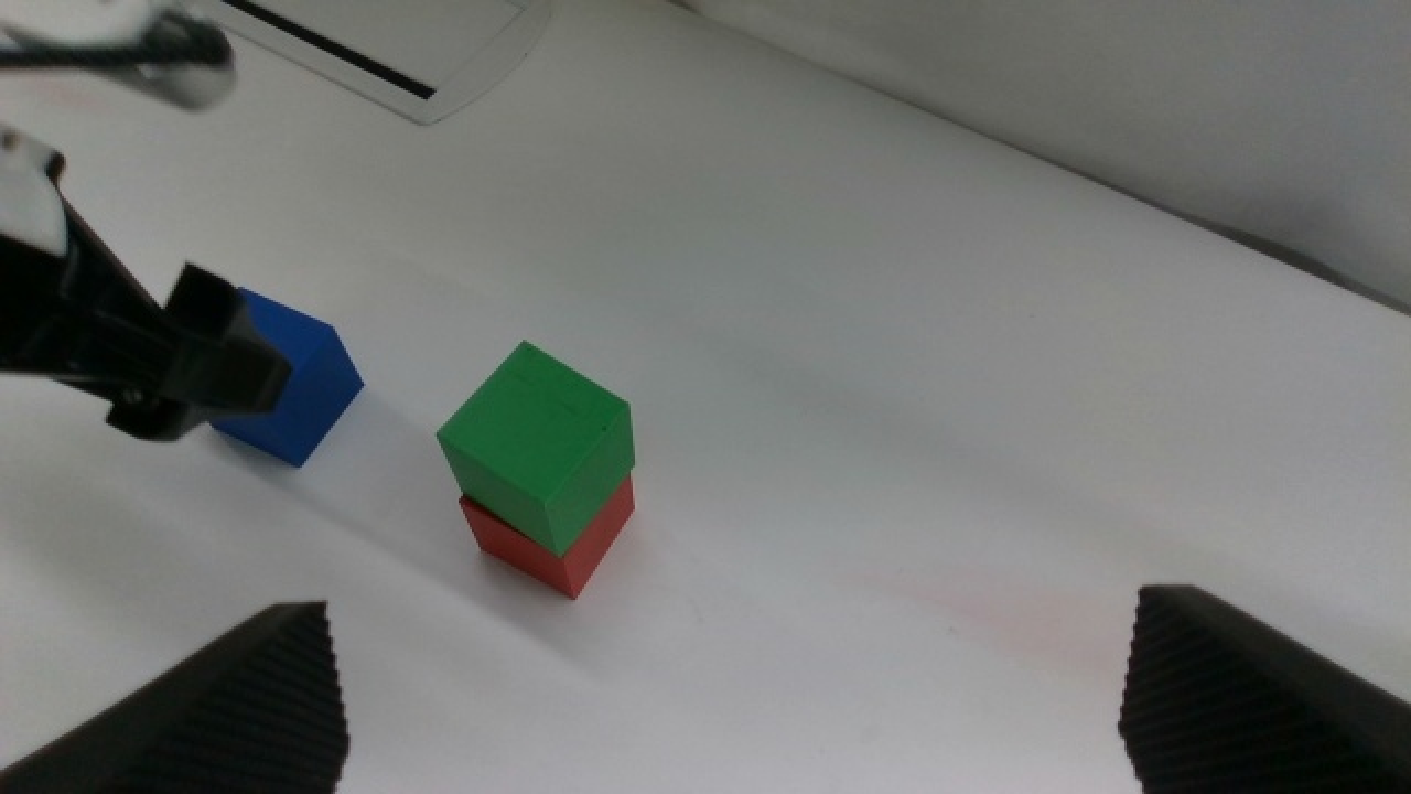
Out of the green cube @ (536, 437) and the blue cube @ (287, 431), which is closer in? The green cube.
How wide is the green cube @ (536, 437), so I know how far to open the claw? 6.7 cm.
